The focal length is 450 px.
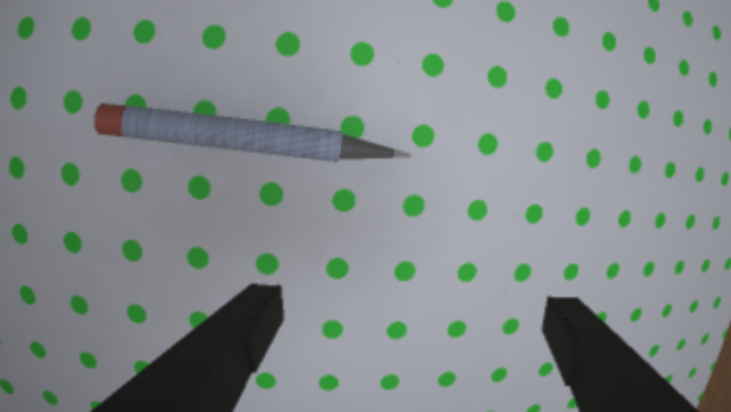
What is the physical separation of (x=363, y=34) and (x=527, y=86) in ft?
0.28

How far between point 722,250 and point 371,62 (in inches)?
11.46

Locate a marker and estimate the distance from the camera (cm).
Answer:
(236, 133), 17.7 cm

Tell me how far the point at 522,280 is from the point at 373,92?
12.8 centimetres

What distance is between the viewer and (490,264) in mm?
225

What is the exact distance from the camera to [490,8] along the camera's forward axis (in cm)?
19.3

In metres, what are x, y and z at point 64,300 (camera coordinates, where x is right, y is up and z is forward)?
(-0.156, -0.050, 0.193)

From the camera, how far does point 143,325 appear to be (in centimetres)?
20.3

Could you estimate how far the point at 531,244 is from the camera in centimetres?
22.7

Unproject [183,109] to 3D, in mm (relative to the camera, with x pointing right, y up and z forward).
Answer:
(-81, 41, 183)

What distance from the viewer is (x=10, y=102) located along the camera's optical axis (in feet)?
0.55

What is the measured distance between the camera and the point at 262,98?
18.8 cm

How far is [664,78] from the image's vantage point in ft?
0.71

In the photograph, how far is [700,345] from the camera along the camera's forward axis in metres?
0.28
